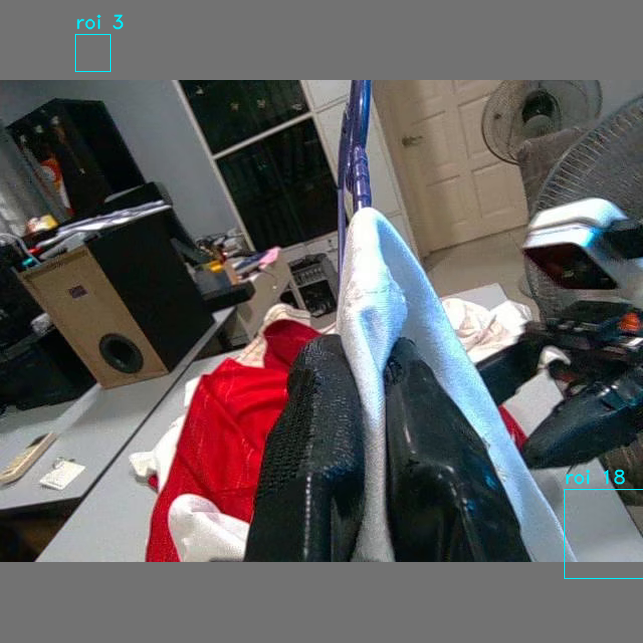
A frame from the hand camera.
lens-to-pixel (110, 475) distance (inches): 27
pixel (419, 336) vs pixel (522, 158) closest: pixel (419, 336)
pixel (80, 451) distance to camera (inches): 31
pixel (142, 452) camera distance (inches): 26
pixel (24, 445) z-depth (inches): 35
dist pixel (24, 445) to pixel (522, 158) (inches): 55
